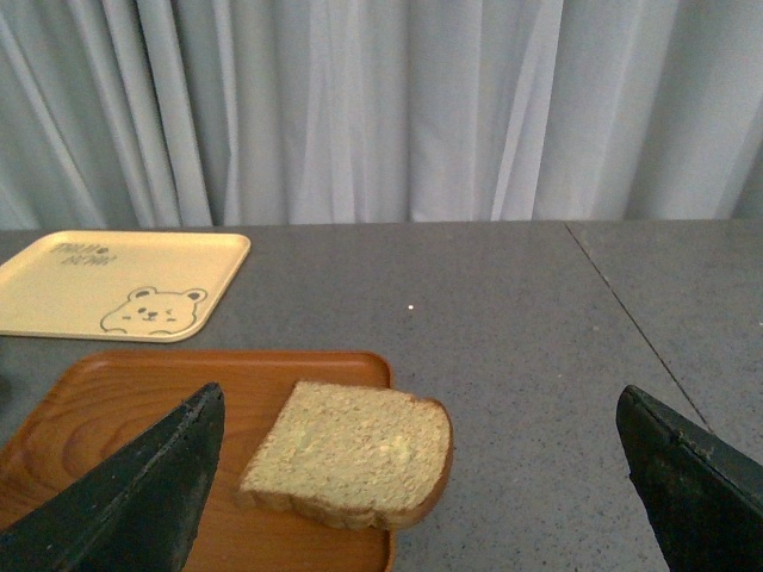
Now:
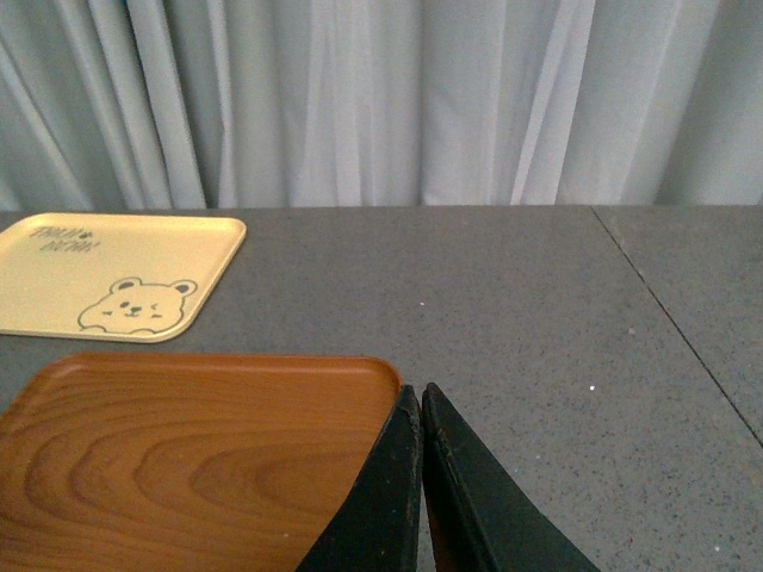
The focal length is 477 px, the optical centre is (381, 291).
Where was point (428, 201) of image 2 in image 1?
[416, 218]
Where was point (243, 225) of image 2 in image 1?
[248, 240]
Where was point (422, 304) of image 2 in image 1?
[410, 307]
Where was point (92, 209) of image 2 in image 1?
[107, 227]
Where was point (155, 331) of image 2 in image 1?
[171, 332]
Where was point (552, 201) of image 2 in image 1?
[529, 218]
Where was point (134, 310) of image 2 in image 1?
[150, 315]
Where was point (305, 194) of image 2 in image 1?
[304, 213]
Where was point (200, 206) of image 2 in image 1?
[207, 224]
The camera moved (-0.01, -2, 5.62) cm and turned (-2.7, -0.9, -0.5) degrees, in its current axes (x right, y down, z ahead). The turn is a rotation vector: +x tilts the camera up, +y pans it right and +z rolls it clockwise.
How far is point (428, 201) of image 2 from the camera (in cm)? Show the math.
In image 1: (416, 218)
Lens distortion: small
Without the rotation = (416, 218) rotated by (2.7, 0.9, 0.5) degrees = (425, 195)
Parallax in y = 195 − 201 = -6 px, too small to triangulate
Depth ≈ 65.2 cm
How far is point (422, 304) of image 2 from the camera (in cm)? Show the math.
In image 1: (410, 307)
Lens distortion: small
Without the rotation = (410, 307) rotated by (2.7, 0.9, 0.5) degrees = (417, 285)
Parallax in y = 285 − 304 = -19 px
Pixels from centre = 285 − 291 = -6 px
Depth = (focal length × move down − pixels from centre × move ahead) ÷ parallax = (477 × (-2) − (-6) × 5.62) ÷ (-19) = (-954 − (-33.72)) ÷ (-19) = -920.28 ÷ (-19) = 48.4 cm
